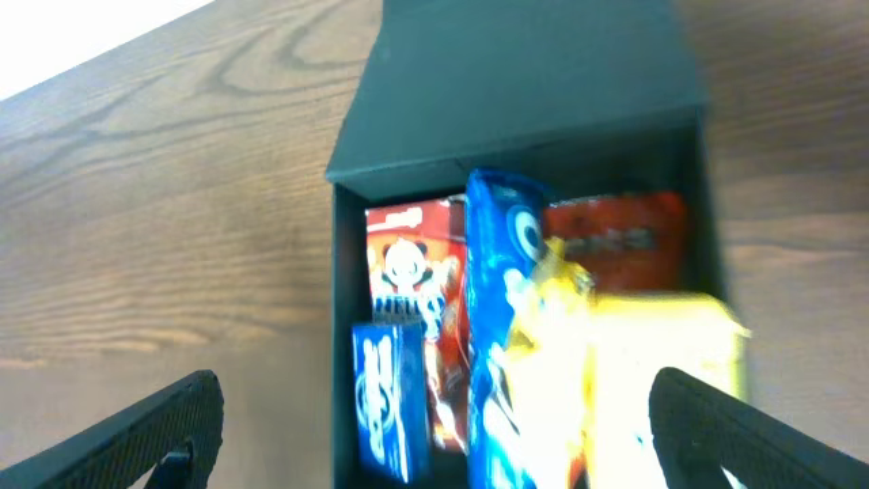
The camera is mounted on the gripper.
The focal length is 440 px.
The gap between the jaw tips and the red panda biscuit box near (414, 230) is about 0.167 m.
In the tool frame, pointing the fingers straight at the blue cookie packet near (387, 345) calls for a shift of 0.023 m to the left and 0.074 m down.
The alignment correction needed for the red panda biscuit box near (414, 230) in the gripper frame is 0.010 m to the left and 0.029 m down.
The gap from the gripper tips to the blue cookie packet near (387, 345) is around 0.139 m.
